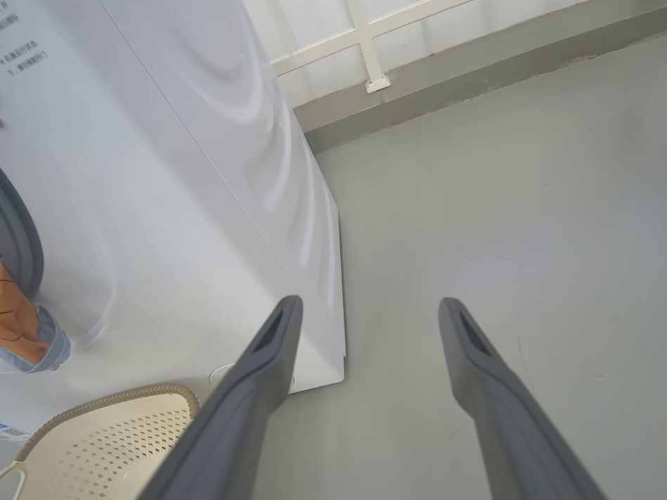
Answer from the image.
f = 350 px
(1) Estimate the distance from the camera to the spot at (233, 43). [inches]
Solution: 14.5 in
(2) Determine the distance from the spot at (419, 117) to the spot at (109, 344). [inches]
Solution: 27.4 in
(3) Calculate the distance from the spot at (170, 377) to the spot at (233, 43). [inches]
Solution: 14.6 in
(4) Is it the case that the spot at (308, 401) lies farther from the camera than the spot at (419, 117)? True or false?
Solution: False
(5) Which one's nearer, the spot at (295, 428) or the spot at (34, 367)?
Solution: The spot at (34, 367)
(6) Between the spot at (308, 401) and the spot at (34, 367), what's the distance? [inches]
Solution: 10.9 in
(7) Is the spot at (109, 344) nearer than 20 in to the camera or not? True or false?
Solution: True
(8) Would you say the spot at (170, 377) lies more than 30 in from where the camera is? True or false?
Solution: False
